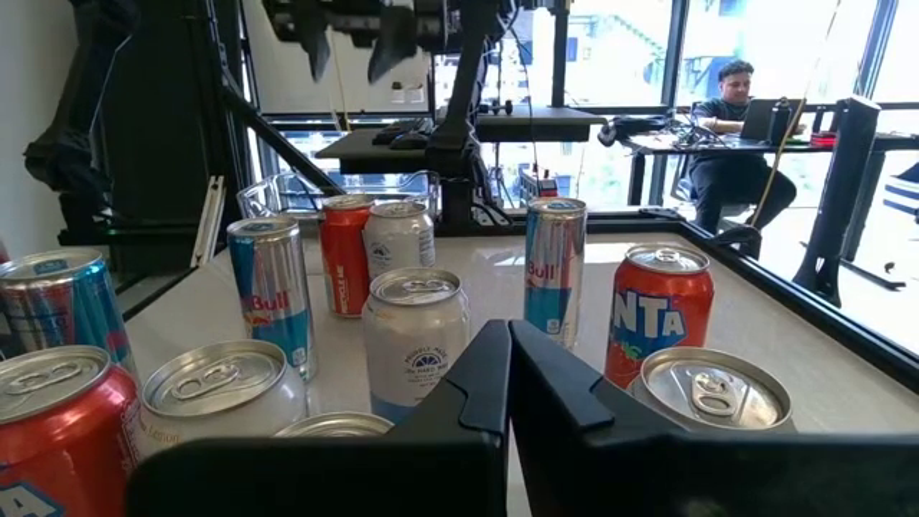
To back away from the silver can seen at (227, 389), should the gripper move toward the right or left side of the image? Right.
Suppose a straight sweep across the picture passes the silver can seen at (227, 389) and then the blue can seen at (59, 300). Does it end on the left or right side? Left.
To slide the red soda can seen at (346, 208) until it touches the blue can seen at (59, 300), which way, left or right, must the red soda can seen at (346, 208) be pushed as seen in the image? Left.
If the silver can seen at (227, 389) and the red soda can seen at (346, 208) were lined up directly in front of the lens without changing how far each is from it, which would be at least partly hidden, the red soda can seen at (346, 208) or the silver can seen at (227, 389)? The red soda can.
